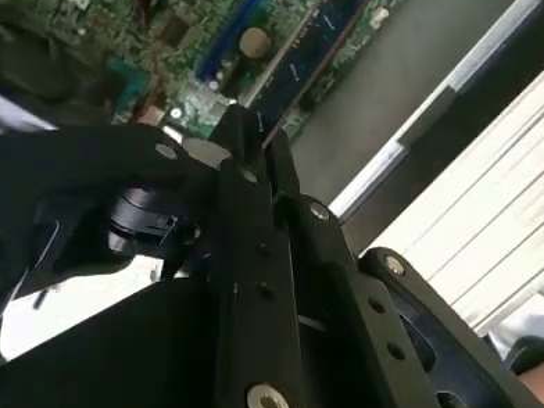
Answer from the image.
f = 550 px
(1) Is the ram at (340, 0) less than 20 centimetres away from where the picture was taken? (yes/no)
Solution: yes
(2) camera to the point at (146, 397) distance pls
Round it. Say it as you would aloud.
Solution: seven centimetres
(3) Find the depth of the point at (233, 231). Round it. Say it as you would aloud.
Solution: ten centimetres
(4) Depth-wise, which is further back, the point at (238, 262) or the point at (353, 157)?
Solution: the point at (353, 157)
